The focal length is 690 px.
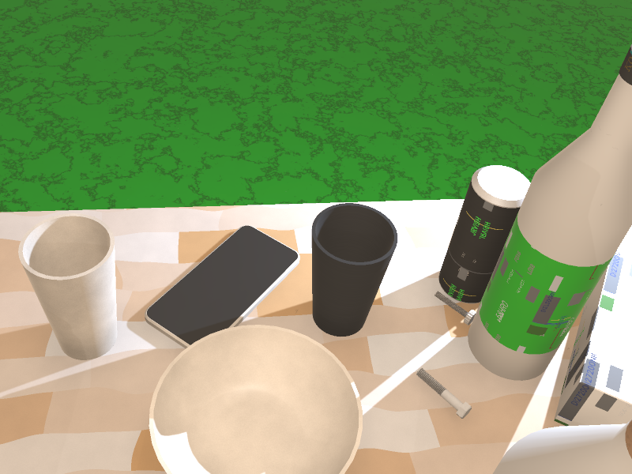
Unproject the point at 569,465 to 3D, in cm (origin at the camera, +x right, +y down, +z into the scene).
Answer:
(9.4, 8.5, 25.6)

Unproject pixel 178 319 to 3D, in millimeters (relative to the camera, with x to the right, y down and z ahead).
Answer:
(-121, 72, 605)

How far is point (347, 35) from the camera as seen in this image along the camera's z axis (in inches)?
97.05

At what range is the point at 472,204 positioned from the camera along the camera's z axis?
586 mm

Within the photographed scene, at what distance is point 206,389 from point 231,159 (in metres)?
1.420

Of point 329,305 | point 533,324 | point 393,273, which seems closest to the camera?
point 533,324

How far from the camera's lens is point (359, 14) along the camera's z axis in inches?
101.70

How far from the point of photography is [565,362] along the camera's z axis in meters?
0.623

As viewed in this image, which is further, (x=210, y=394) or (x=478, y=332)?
(x=478, y=332)

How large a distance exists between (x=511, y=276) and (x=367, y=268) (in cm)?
11.2

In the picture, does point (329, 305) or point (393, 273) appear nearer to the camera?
point (329, 305)

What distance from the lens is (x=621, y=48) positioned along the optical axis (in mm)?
2594

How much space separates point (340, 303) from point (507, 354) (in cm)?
14.8

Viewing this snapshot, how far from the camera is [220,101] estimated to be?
6.935 ft

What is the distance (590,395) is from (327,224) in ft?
0.818

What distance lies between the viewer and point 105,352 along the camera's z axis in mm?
583

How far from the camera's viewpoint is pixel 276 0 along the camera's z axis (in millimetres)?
2599

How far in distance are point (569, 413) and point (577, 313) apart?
0.085 m

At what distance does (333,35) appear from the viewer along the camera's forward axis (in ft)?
8.056

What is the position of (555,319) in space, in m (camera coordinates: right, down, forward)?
(0.189, 0.065, 0.542)

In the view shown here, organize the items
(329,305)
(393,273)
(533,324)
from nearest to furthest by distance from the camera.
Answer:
(533,324)
(329,305)
(393,273)

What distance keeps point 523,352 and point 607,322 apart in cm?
7.7
